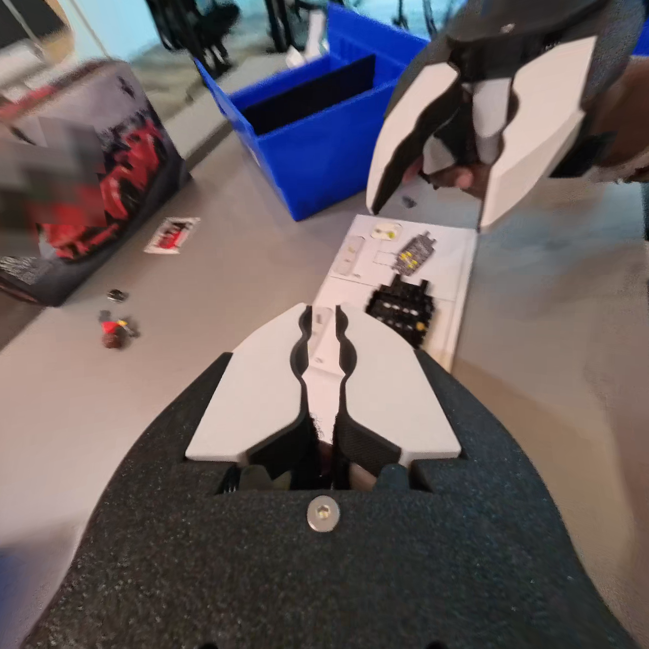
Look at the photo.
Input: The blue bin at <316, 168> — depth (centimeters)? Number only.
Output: 29
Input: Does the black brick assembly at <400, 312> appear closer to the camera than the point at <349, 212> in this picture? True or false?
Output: True
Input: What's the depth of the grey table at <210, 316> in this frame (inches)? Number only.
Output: 11
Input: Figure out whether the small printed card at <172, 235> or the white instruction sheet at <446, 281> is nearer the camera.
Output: white instruction sheet
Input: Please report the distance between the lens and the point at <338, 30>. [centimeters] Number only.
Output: 39
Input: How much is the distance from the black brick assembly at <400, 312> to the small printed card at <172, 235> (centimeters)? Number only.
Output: 31
